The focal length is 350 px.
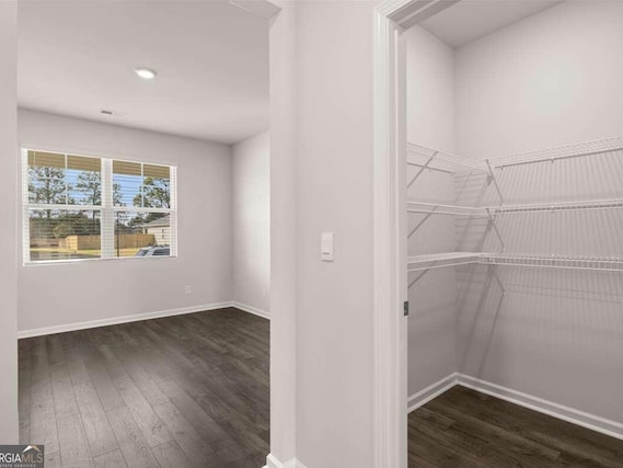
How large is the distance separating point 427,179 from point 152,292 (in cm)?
418

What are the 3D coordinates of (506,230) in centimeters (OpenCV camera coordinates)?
(143, -2, 252)

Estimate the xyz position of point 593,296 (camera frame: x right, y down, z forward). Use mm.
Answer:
(1757, 388, 2117)

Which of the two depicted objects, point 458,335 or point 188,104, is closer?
point 458,335

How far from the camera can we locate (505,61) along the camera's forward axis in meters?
2.49

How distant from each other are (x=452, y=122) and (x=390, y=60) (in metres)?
1.72

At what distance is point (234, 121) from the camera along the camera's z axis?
4.55m

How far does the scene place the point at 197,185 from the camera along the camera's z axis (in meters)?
5.47

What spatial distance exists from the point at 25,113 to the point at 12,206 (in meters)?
4.13

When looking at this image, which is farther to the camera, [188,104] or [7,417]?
[188,104]

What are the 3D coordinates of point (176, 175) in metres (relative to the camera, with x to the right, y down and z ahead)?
(-1.98, -0.85, 5.26)

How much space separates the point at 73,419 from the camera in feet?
7.88

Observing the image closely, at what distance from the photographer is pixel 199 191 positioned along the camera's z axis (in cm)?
550

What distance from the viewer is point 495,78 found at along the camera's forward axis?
8.38 ft

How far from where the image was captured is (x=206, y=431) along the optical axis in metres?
2.23

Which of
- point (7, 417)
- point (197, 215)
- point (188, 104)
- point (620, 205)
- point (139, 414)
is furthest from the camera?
point (197, 215)

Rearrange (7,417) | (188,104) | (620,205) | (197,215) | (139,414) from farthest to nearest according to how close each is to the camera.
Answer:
(197,215)
(188,104)
(139,414)
(620,205)
(7,417)

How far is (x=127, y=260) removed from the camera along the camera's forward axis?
16.0 feet

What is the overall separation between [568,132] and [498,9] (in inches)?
37.1

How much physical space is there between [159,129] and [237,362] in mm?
3392

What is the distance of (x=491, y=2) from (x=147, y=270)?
4882mm

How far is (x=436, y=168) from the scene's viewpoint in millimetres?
2588
